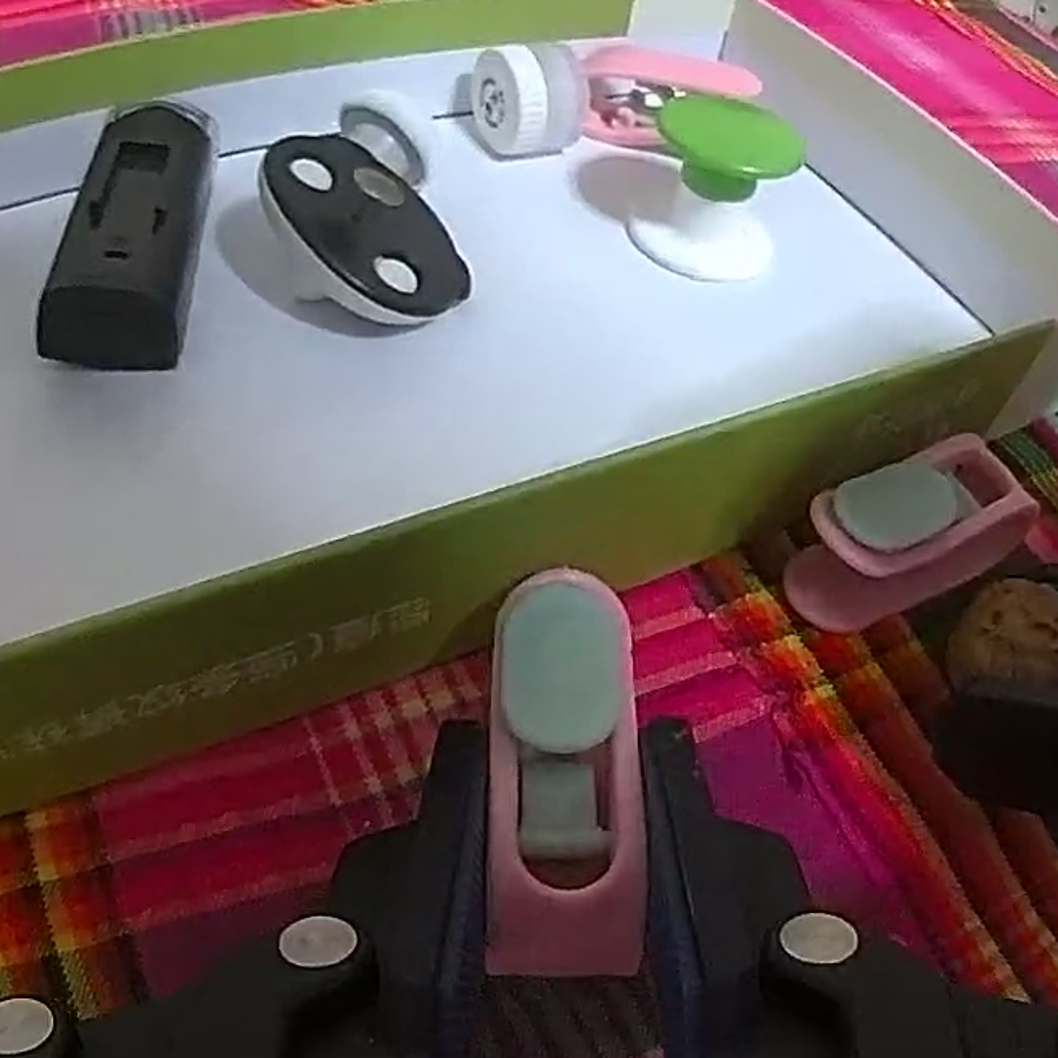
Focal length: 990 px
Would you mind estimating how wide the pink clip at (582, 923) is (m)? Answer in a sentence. It measures about 0.017 m.
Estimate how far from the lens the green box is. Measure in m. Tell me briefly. Maybe 0.137 m.
